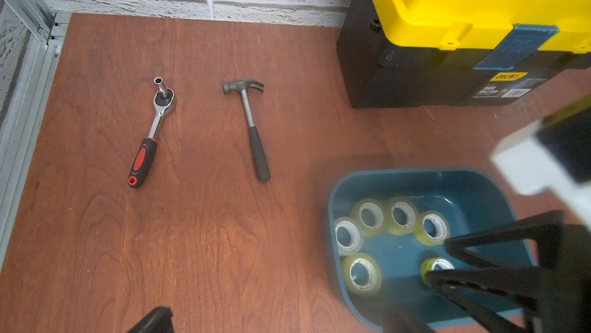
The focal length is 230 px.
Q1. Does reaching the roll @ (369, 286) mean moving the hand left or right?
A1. Right.

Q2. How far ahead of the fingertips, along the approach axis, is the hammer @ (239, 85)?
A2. 13.2 inches.

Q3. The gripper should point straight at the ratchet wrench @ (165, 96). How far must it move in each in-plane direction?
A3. Left 6.9 inches; up 1.6 inches.

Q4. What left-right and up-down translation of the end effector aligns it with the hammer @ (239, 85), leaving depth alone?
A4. Left 2.7 inches; up 2.1 inches.

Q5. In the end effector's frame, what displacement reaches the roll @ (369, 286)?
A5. Right 4.4 inches; down 6.0 inches; forward 5.5 inches.

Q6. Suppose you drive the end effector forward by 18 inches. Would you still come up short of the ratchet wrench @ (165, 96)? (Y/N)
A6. N.

